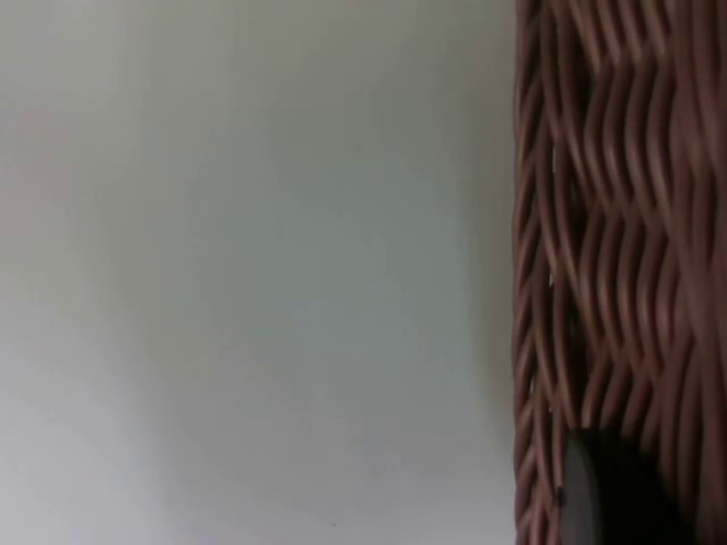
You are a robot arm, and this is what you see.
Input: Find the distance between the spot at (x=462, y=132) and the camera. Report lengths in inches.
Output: It's about 9.1 in away.
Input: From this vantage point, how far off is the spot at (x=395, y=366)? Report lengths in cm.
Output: About 23.7 cm.
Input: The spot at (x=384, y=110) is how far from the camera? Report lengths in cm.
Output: It's 22.2 cm away.
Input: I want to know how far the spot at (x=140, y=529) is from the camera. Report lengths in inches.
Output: About 8.6 in from the camera.
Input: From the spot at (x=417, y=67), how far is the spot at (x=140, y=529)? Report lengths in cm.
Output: Close to 17.0 cm.
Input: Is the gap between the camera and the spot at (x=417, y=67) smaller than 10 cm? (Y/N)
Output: N.
